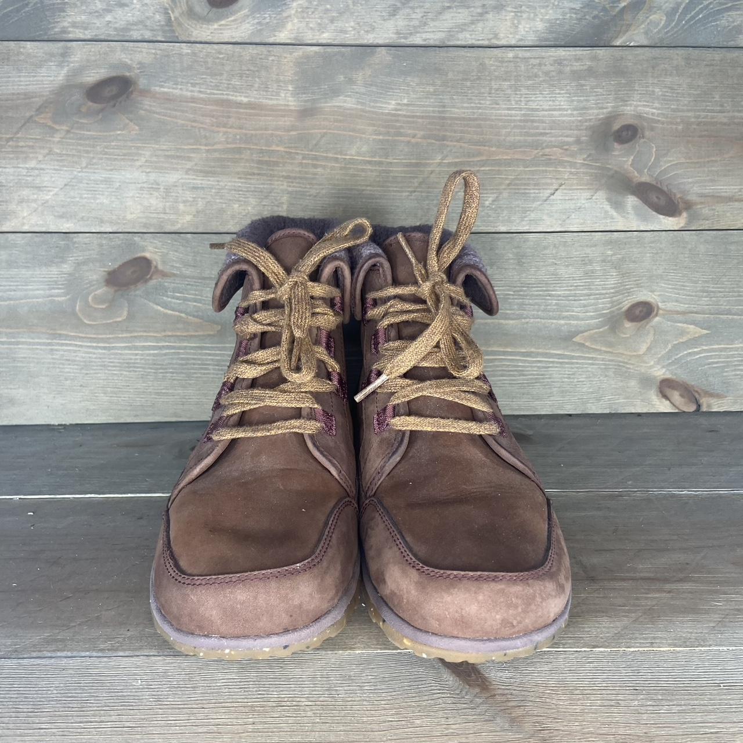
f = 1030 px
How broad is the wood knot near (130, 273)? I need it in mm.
18

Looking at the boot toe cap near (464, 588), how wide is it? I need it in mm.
90

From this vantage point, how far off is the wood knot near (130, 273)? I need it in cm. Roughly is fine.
68

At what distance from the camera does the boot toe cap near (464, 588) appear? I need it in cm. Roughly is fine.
46

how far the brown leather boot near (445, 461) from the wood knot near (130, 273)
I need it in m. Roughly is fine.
0.27

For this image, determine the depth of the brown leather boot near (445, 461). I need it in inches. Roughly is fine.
21

